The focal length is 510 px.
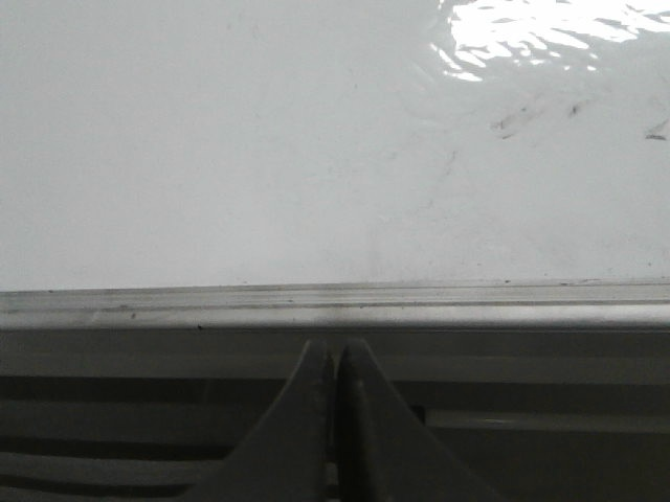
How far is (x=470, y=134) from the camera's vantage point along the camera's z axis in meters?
0.238

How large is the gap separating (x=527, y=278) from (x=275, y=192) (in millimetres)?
122

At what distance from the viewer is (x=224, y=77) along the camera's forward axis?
0.265 meters

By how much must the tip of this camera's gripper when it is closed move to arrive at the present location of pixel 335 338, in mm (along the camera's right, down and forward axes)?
(0, 17, 124)

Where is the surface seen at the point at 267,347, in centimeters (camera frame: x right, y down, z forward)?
(-3.3, 5.7, 24.9)

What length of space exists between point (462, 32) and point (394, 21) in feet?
0.109

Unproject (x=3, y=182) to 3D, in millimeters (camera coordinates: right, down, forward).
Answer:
(-178, -26, 279)

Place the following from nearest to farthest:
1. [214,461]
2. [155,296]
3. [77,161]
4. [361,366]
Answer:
1. [361,366]
2. [155,296]
3. [77,161]
4. [214,461]

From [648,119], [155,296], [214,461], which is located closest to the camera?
[648,119]

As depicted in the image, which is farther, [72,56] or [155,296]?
[72,56]

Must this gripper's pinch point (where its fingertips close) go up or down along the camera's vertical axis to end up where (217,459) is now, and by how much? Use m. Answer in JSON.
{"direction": "down", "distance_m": 0.126}

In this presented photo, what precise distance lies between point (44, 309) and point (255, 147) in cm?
13.5

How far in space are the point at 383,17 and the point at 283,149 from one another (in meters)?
0.081

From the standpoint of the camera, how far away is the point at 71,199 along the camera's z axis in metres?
0.270

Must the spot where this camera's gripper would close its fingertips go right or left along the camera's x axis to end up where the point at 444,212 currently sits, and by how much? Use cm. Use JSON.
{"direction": "right", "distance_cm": 5.0}

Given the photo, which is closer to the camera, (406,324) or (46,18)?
(406,324)

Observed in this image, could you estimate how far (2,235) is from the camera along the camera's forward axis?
275 mm

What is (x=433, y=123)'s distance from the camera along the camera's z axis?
242 mm

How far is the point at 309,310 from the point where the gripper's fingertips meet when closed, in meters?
0.122

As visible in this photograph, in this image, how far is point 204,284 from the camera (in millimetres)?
251

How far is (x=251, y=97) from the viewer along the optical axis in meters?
0.261

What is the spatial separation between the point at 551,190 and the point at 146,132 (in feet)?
0.655

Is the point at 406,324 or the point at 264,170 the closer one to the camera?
the point at 406,324

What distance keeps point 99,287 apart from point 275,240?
3.66 inches

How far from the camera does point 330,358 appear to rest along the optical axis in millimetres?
102

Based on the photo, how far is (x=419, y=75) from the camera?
9.71 inches

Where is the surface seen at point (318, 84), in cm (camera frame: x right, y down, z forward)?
(-0.8, -7.2, 25.5)
